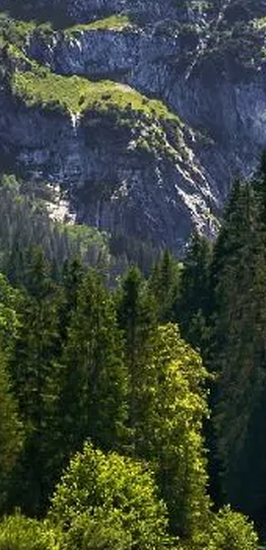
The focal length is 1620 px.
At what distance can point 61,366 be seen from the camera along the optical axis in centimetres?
7949

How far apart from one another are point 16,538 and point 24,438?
1924cm

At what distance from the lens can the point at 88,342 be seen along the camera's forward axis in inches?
3154

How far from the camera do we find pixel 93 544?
208 ft

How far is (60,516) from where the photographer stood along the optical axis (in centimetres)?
6732

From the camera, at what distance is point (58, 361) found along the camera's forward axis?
80.1 m

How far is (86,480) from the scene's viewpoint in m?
69.2

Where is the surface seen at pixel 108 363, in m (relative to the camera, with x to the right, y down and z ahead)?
(-1.20, 4.37, 80.19)

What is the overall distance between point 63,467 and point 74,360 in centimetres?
560

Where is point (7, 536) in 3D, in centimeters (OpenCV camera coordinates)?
(-462, 959, 5969)

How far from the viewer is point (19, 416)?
79.3 m

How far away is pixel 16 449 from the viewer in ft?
250

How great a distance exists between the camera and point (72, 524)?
6470cm

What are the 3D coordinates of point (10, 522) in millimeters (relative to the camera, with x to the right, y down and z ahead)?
(-4629, 9331, 61372)
